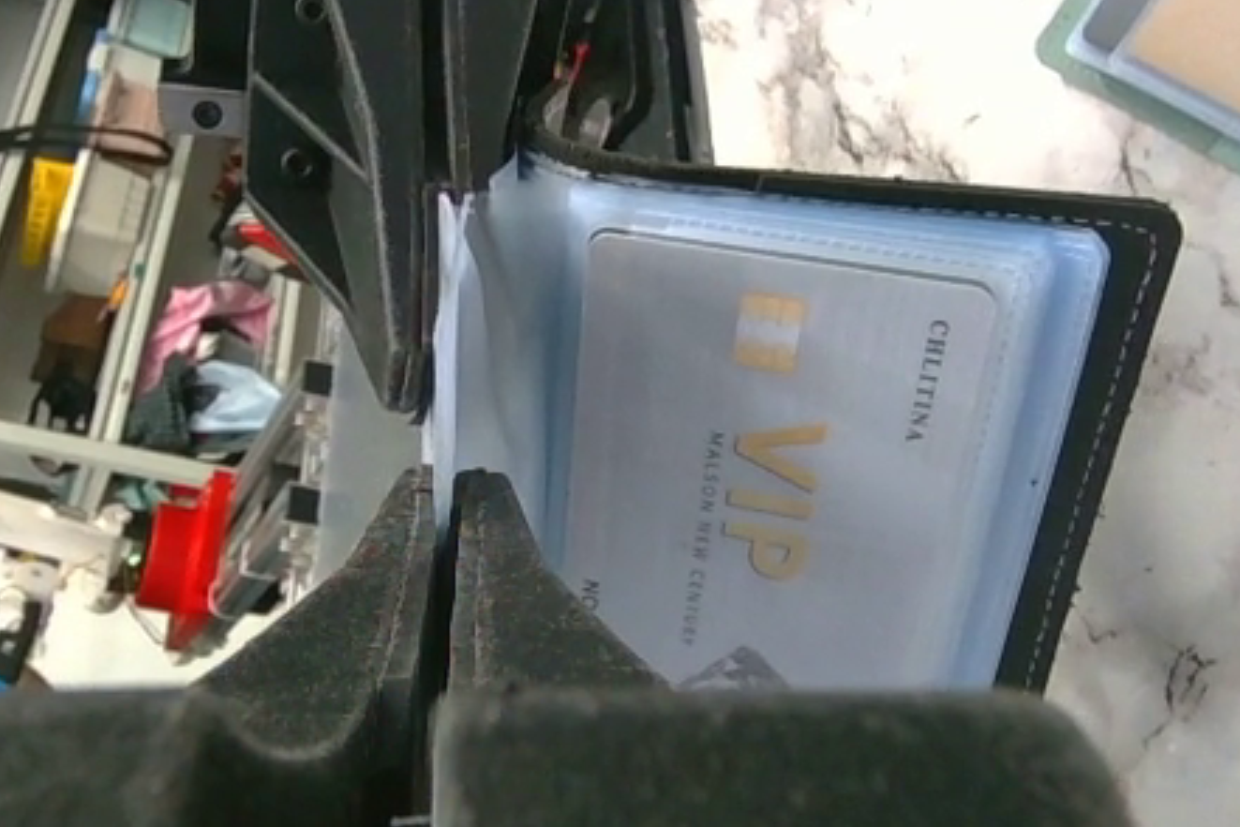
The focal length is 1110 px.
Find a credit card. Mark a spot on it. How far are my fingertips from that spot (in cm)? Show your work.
Where the fingertips would meet: pixel (466, 496), depth ≈ 14.9 cm
Credit card: pixel (785, 420), depth ≈ 16.6 cm
Forward = object depth − fingertip depth = 16.6 − 14.9 = 1.7 cm
Right of the fingertips ≈ 4.7 cm
Down from the fingertips ≈ -0.9 cm
Distance = √(forward² + right² + down²) = √(1.7² + 4.7² + (-0.9)²) = 5.1 cm
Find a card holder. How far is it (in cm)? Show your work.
Position in the image: (628, 336)
Edge pixels: (436, 390), (1109, 464)
Span in the image = √((1109 − 436)² + (464 − 390)²) = 677 px
True span ≈ 9.7 cm
Depth = focal length × true span / span in the image = 1110 × 9.7 / 677 = 15.9 cm
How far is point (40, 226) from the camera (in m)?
2.340
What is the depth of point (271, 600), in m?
1.039
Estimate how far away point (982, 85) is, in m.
0.297
